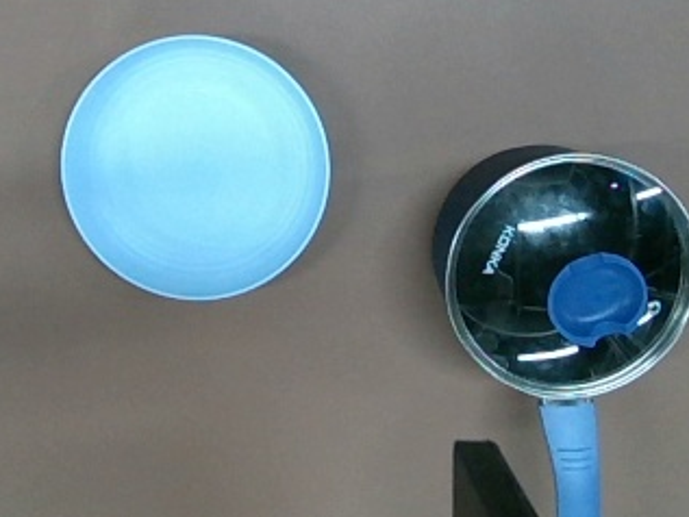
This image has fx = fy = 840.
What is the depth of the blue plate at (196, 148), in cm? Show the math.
Physical size ≈ 19.9 cm
Edges: (61, 167), (329, 167)
Size in pixels = 329 − 61 = 268 px
Depth = focal length × physical size ÷ size in pixels = 840 × 19.9 ÷ 268 = 62.4 cm
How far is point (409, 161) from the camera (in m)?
0.645
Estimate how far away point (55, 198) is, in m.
0.656
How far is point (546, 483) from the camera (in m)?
0.684
